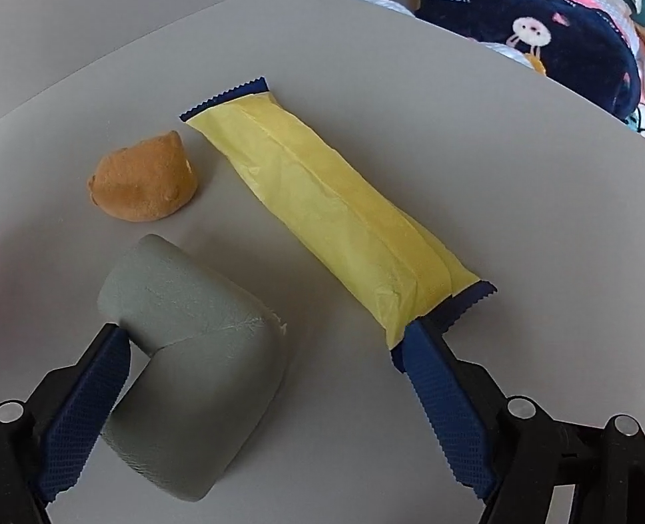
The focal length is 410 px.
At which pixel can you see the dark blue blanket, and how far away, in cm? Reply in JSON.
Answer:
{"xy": [530, 35], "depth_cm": 34.6}

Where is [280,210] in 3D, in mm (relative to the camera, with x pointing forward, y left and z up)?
(156, 16, 20)

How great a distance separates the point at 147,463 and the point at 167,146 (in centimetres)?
11.5

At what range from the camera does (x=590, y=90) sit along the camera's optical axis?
32.9 cm

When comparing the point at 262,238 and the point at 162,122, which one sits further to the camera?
the point at 162,122

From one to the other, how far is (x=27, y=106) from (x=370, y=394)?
0.920 feet

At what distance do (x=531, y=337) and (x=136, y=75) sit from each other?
26.7 cm

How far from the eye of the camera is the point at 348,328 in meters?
0.139

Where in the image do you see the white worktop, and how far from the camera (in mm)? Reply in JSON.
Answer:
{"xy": [532, 184], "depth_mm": 176}

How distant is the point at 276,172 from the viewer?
15.4 centimetres

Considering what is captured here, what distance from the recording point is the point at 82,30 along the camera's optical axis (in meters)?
0.222

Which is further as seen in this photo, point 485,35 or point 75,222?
point 485,35

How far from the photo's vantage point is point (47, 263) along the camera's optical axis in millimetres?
150

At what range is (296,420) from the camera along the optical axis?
4.78 inches

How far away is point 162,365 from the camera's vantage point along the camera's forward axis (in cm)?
9.8

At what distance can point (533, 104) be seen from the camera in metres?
0.212

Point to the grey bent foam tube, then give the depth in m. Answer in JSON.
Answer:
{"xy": [192, 357], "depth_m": 0.099}

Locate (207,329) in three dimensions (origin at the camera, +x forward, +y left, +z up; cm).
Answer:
(10.2, 2.9, -1.8)

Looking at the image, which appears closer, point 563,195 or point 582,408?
point 582,408

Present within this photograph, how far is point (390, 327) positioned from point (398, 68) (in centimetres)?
17.3
